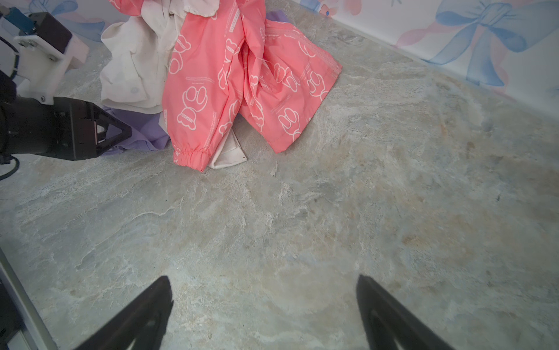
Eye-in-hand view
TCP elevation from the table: 20 centimeters.
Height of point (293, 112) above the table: 4 centimeters.
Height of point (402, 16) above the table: 3 centimeters.
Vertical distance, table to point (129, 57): 6 centimeters.
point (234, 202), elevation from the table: 0 centimeters.
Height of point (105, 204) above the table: 0 centimeters.
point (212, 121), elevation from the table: 6 centimeters.
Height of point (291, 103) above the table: 5 centimeters.
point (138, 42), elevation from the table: 6 centimeters.
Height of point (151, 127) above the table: 3 centimeters.
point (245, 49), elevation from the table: 8 centimeters.
